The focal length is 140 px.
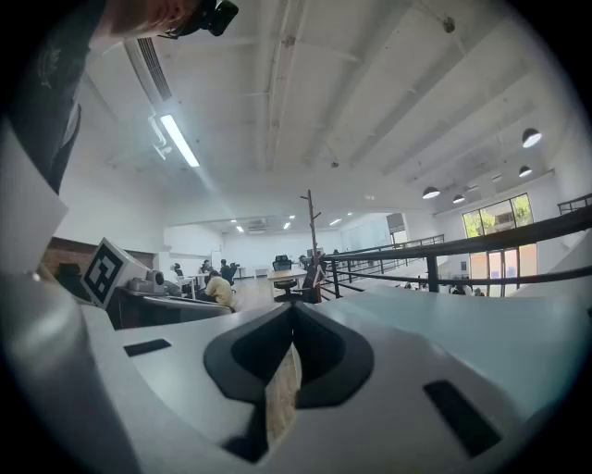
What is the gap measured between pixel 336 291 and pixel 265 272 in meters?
4.022

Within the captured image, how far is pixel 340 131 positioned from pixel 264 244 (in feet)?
15.359

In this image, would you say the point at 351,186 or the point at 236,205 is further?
the point at 351,186

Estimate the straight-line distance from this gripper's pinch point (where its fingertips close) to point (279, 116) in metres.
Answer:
2.973

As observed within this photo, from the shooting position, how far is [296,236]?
5.618 metres

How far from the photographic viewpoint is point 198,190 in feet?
11.283

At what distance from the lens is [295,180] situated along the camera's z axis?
153.09 inches

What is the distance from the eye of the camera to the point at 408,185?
4.416 meters

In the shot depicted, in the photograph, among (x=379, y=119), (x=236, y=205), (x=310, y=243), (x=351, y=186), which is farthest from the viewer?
(x=310, y=243)

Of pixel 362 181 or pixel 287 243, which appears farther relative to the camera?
pixel 287 243

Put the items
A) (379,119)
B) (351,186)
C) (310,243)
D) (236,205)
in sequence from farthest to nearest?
(310,243), (351,186), (236,205), (379,119)

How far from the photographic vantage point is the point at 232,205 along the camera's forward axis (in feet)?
11.757

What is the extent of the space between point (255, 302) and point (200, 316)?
3804 mm

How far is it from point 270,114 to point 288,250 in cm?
449.5

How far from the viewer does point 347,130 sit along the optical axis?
9.123 feet

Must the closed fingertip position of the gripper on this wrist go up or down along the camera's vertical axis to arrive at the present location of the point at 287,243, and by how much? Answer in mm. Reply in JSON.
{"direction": "down", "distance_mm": 325}

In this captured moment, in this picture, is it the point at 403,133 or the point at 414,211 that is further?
the point at 414,211

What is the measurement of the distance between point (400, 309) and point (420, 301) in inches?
5.63

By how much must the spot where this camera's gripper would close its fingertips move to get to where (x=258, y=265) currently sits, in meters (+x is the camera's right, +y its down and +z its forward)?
(-1.569, 1.194, 5.396)

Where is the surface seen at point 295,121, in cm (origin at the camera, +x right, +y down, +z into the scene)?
(-3.7, -231.3, 241.5)

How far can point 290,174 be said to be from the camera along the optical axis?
3863 mm

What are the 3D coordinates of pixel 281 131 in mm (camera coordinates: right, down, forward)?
(-338, -2215, 2617)

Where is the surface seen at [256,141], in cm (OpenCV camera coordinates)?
(-90.1, -207.3, 270.8)

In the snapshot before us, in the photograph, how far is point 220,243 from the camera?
566.5 centimetres

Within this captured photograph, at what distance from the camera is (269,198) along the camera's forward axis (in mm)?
3758

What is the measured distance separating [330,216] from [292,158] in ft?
8.261

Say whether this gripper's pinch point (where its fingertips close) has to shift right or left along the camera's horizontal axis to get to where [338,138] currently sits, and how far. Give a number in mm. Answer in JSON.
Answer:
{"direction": "right", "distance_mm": 1019}
